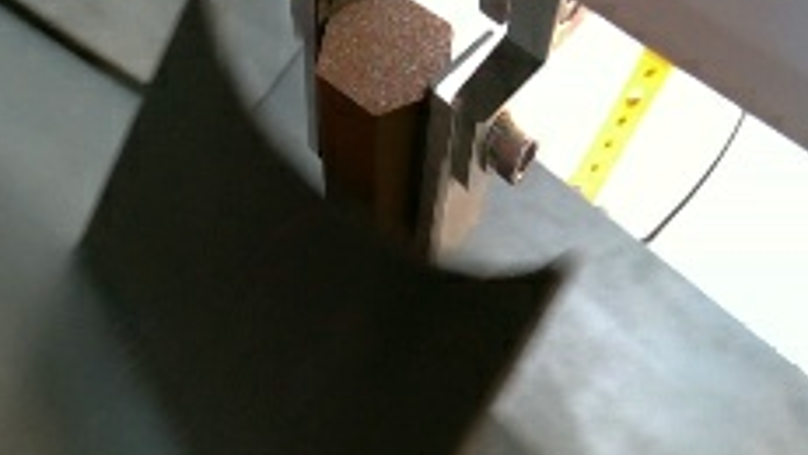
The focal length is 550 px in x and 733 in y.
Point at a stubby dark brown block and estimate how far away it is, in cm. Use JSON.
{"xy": [379, 57], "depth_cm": 12.0}
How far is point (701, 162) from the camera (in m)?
0.492
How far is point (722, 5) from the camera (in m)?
0.060
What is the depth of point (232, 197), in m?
0.134
